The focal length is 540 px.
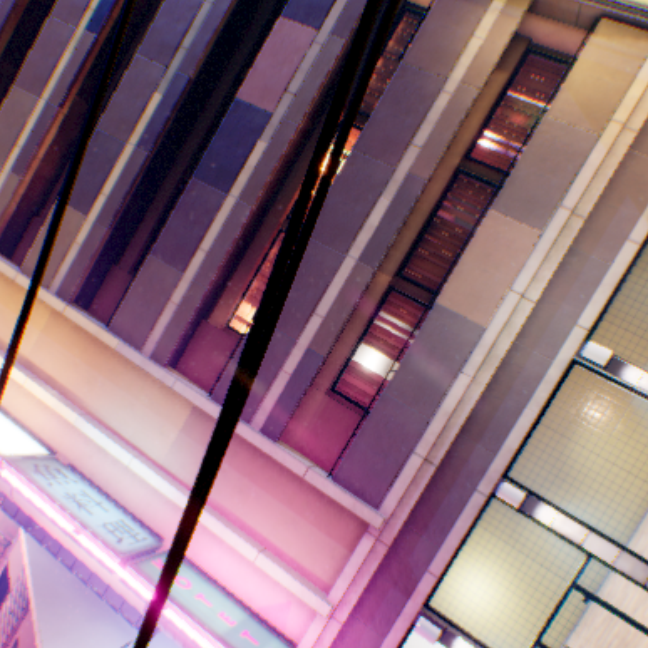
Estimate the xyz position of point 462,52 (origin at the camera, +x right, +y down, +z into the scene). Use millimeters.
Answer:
(2764, -5306, 11236)

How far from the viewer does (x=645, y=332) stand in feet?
52.6

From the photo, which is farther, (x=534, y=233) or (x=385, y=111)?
(x=385, y=111)

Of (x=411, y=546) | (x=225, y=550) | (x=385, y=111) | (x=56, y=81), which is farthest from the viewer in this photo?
(x=56, y=81)

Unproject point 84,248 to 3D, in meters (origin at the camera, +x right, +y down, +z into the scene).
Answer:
(-5.71, -1.72, 13.10)

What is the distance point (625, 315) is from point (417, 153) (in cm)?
950

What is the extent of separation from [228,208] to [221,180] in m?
0.70

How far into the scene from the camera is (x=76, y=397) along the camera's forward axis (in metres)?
12.5

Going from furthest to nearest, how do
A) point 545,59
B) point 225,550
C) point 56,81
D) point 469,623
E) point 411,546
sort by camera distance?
point 469,623, point 56,81, point 545,59, point 225,550, point 411,546

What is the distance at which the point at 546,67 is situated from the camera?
1241cm

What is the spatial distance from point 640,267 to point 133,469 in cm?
1545

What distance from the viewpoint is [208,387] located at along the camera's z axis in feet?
42.2

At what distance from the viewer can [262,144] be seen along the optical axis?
12193 millimetres

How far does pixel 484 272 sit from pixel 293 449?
5175 mm

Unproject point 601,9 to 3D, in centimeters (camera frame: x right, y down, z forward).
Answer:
(509, -569, 1042)

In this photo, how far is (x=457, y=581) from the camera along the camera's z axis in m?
16.0

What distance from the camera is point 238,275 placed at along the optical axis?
43.6ft

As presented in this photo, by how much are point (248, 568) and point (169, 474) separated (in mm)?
2659

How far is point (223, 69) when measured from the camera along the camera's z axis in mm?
14591

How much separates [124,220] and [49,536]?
28.4 ft

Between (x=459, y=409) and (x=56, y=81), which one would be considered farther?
(x=56, y=81)

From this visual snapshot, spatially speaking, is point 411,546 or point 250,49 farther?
point 250,49

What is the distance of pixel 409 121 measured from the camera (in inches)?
444
